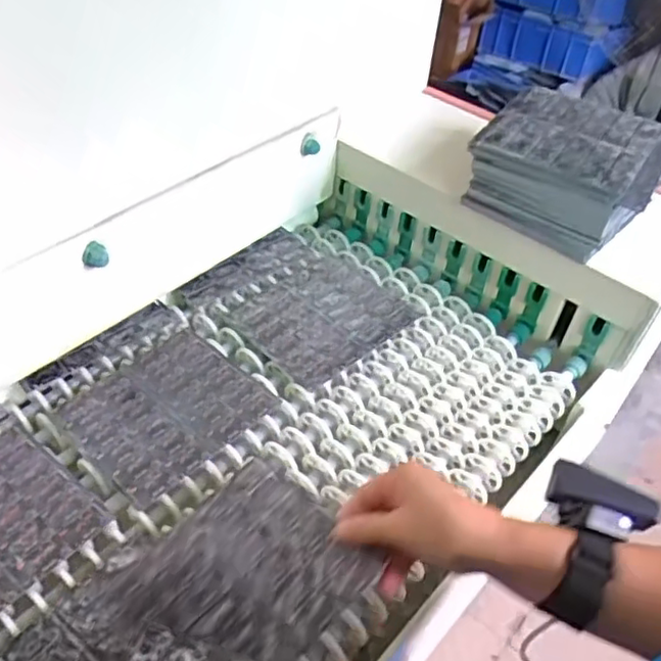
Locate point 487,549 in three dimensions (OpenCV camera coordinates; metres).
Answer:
(0.107, 0.149, 0.451)

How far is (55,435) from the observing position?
60.6 cm

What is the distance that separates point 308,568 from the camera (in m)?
0.49

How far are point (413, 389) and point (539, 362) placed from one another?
0.509ft

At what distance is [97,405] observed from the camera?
619 mm

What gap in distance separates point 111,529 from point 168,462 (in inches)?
2.90

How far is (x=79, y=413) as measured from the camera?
0.61 meters

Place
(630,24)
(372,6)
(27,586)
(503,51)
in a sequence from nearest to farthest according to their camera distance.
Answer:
(27,586) < (372,6) < (630,24) < (503,51)

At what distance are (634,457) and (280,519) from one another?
156.4 cm

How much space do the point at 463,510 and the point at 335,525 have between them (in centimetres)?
10.1

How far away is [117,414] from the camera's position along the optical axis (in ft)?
2.02

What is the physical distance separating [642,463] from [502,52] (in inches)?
61.91

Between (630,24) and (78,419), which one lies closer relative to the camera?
(78,419)

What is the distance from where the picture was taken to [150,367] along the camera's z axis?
0.66 metres

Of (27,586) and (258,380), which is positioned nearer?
(27,586)

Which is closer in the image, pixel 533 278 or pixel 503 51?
pixel 533 278

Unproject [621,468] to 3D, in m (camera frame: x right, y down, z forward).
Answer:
(0.761, 0.361, 1.743)

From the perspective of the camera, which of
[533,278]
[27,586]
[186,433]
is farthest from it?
[533,278]

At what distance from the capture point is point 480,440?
25.41 inches

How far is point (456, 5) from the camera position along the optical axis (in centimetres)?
222.9

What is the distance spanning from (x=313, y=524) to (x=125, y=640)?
160 millimetres

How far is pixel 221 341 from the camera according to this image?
70.9cm

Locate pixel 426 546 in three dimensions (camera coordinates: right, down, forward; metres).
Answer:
(0.068, 0.152, 0.464)
